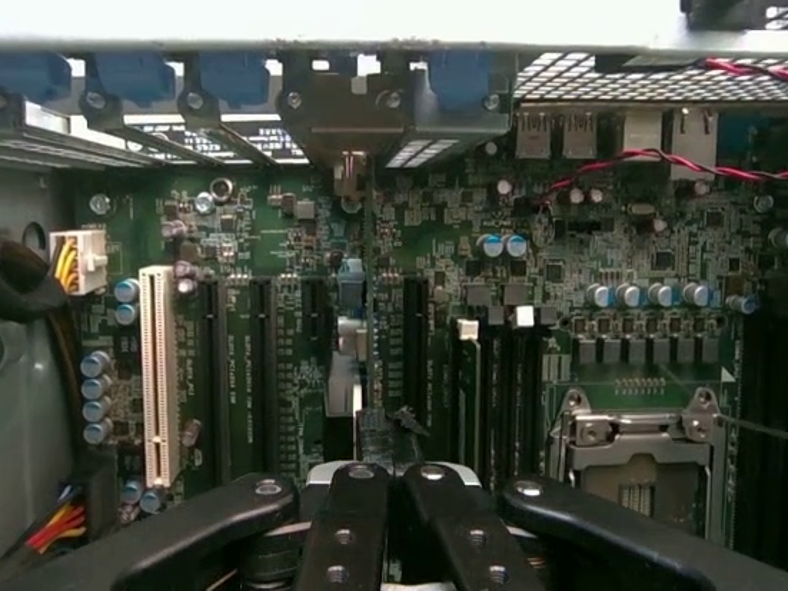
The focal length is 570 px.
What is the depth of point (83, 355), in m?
0.227
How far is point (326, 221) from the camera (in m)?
0.227
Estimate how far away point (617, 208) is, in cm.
22.9
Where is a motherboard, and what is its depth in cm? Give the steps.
Position in the image: (535, 304)
Edge pixels: (82, 327), (742, 327)
Size in pixels = 742 - 82 = 660 px
Actual size ≈ 27.3 cm
Distance = focal length × actual size / size in pixels = 570 × 27.3 / 660 = 23.6 cm
